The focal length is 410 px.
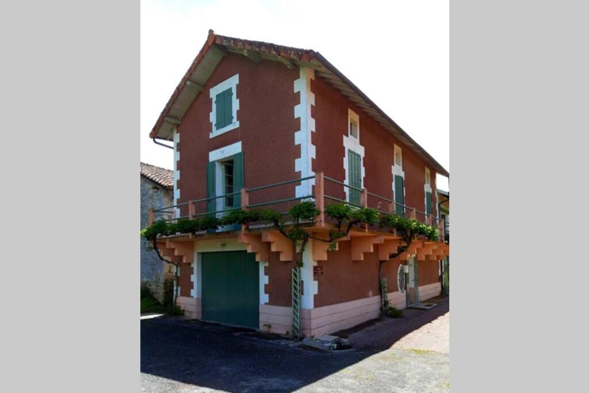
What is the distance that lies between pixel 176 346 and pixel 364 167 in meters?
7.58

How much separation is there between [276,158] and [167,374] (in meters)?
5.81

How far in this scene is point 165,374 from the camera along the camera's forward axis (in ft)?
24.0

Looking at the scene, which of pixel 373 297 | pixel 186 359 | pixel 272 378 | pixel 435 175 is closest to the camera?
pixel 272 378

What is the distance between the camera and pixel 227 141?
40.9 feet

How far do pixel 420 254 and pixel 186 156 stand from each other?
9.39 meters

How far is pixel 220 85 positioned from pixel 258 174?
3577mm

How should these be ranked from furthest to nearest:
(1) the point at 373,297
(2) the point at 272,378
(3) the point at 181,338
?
1. (1) the point at 373,297
2. (3) the point at 181,338
3. (2) the point at 272,378

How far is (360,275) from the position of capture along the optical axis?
12281 mm

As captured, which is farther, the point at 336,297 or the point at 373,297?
the point at 373,297

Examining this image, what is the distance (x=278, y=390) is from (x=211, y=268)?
22.8 ft

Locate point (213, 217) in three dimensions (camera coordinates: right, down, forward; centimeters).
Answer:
(-221, 58, 1112)

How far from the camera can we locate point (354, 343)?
9.66 m

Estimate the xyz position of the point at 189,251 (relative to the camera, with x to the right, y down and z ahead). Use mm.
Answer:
(-3402, 1790, 13281)

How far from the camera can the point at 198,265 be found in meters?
13.4

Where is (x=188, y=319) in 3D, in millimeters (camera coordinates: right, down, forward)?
(-3370, 3931, 13086)

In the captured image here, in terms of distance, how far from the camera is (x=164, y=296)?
16.4m

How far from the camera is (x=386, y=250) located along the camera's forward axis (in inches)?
516

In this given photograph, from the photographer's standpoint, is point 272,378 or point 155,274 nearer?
point 272,378

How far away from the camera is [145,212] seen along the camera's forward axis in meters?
18.0

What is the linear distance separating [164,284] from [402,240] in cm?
955

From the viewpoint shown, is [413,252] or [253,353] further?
[413,252]

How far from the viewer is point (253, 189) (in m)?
10.2
